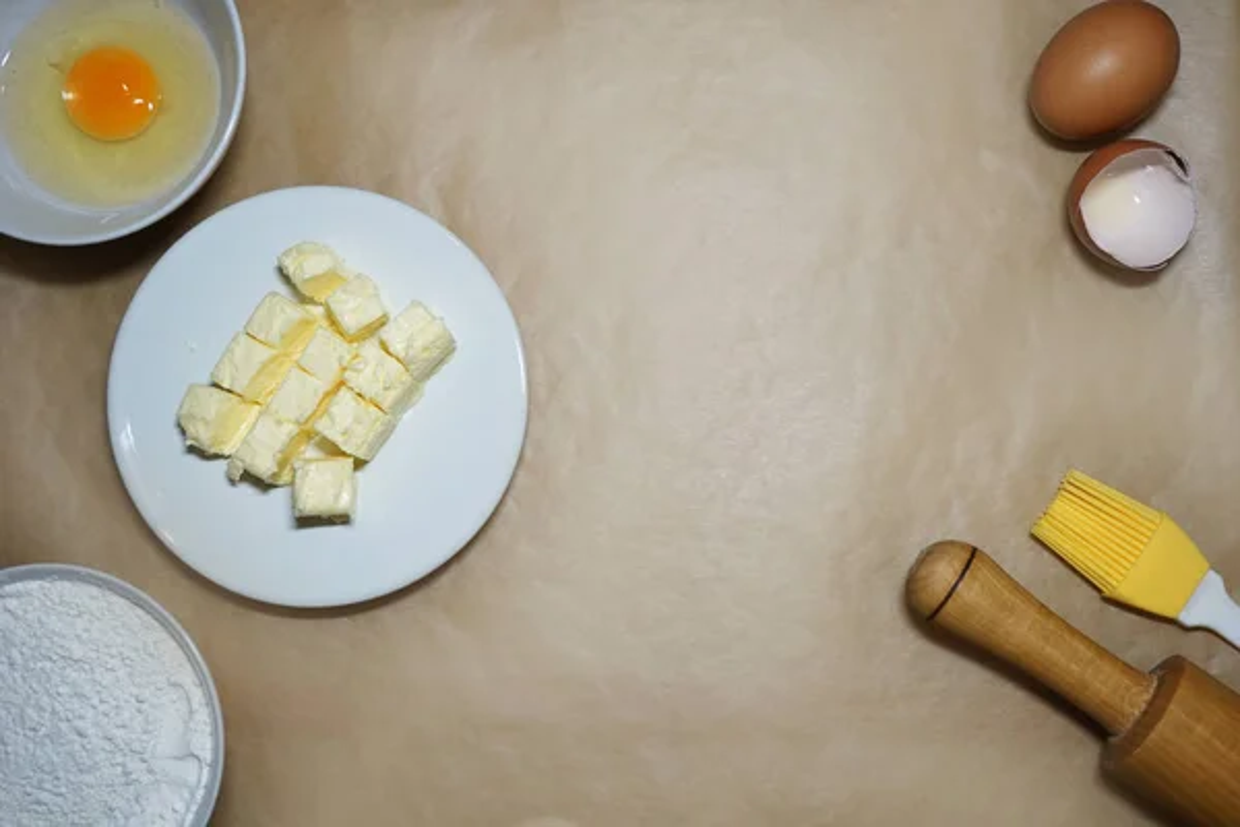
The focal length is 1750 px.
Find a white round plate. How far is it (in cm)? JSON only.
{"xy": [401, 476], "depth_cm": 63.4}
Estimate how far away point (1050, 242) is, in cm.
66.6
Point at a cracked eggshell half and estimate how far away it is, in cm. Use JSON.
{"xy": [1133, 203], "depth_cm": 63.7}
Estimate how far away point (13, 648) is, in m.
0.616
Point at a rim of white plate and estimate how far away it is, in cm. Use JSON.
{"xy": [377, 590], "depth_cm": 62.8}
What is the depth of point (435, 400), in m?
0.637
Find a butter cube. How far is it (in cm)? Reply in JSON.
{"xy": [215, 418], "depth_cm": 62.5}
